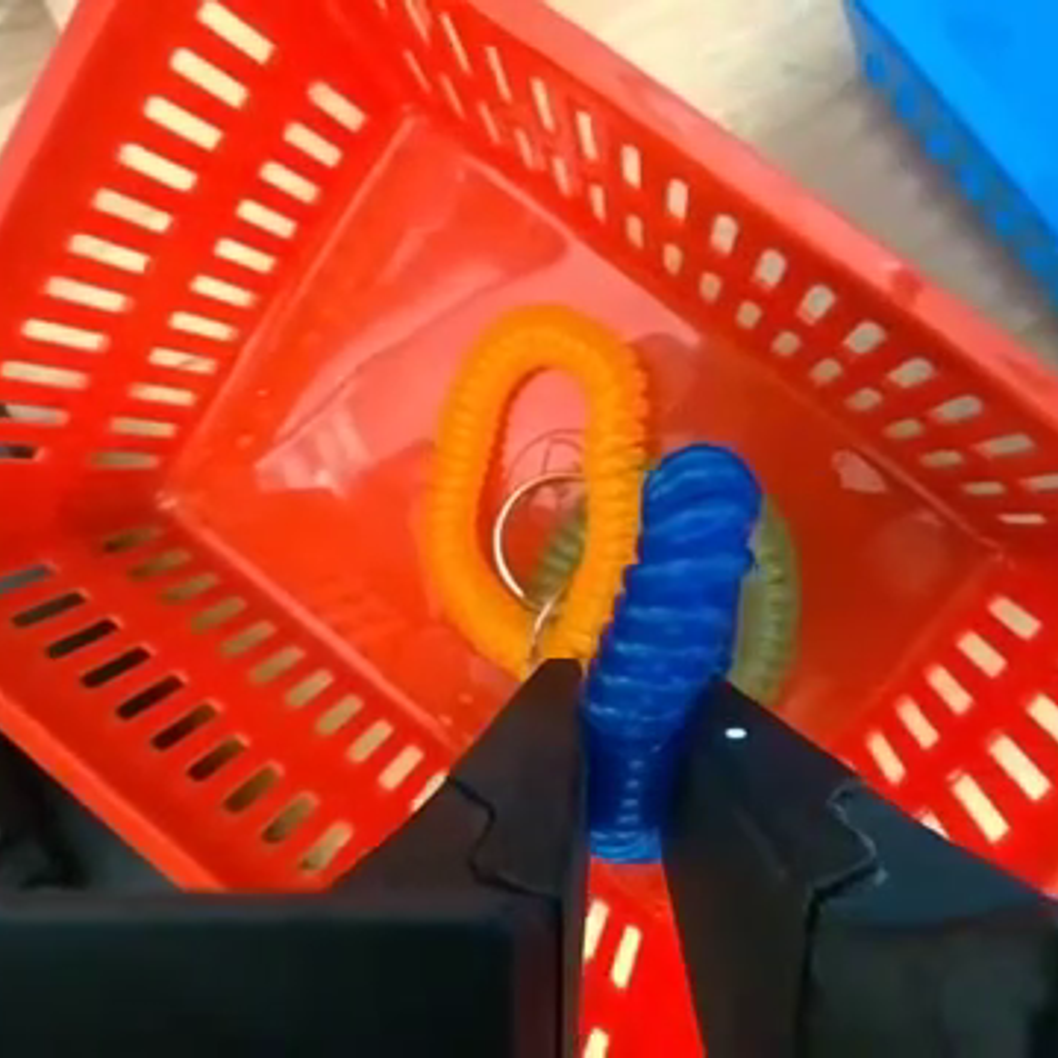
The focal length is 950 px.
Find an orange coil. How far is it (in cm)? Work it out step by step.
Position in the image: (542, 339)
Opposite edges: (506, 669), (568, 310)
Size in the image = sqrt((568 - 506)^2 + (669 - 310)^2) = 364 px
Actual size ≈ 5.8 cm
Distance = focal length * actual size / size in the image = 950 * 5.8 / 364 = 15.1 cm
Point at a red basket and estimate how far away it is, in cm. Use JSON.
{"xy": [307, 177], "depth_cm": 15.5}
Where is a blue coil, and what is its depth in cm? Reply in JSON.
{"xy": [668, 645], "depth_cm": 8.6}
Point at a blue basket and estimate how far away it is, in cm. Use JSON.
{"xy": [1006, 116], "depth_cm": 9.3}
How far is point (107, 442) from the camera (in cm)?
16.2
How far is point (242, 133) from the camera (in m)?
0.139
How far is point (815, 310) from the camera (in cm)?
11.7
